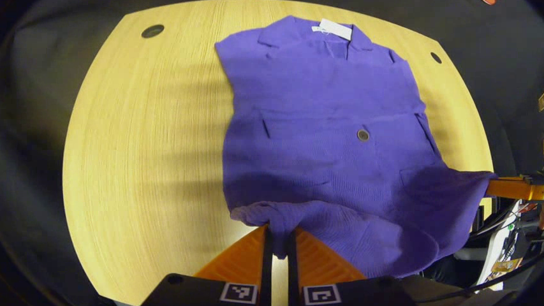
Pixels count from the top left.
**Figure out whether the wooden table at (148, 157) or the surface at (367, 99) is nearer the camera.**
wooden table at (148, 157)

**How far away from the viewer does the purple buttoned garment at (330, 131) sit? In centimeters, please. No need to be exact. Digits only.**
32

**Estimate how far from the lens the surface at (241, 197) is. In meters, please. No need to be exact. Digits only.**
0.27

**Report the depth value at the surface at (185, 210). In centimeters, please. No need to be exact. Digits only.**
27

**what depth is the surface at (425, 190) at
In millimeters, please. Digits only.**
276

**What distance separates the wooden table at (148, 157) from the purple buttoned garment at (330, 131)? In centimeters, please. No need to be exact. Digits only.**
30

